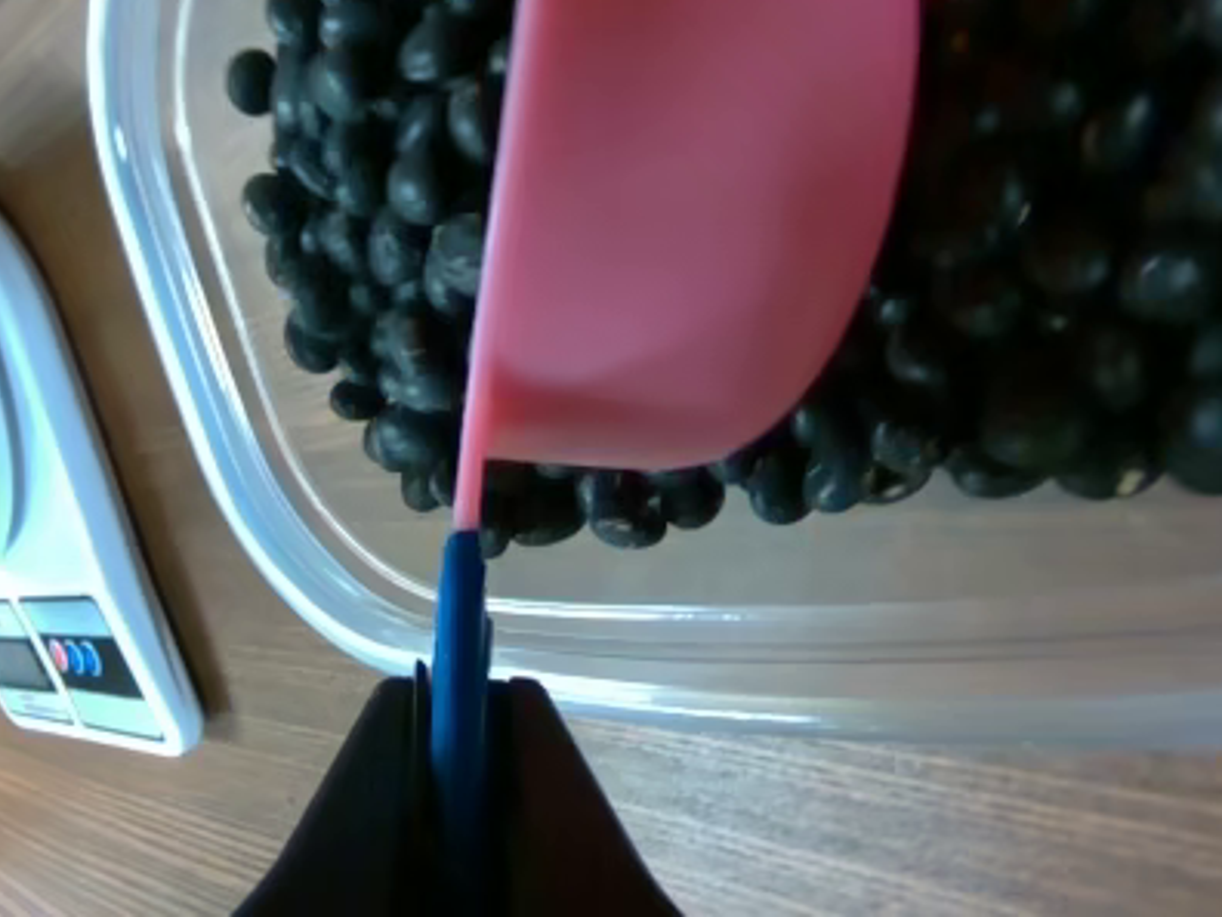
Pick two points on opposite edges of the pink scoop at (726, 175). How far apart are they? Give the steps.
Physical size ≈ 3.7 cm
Edges: (502, 146), (891, 197)
Size in pixels = √((891 - 502)² + (197 - 146)²) = 392 px
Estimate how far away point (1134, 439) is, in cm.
9.1
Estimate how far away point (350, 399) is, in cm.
14.8
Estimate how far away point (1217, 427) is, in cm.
8.5
